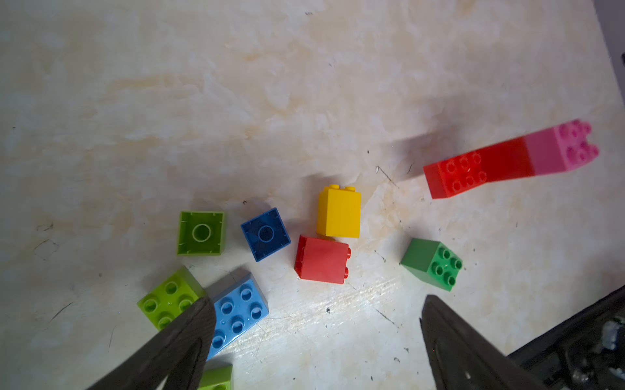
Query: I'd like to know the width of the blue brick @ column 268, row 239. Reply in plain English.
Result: That'd be about 3.2 centimeters.
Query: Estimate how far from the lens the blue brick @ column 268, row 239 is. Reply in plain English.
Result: Roughly 18.5 centimeters.
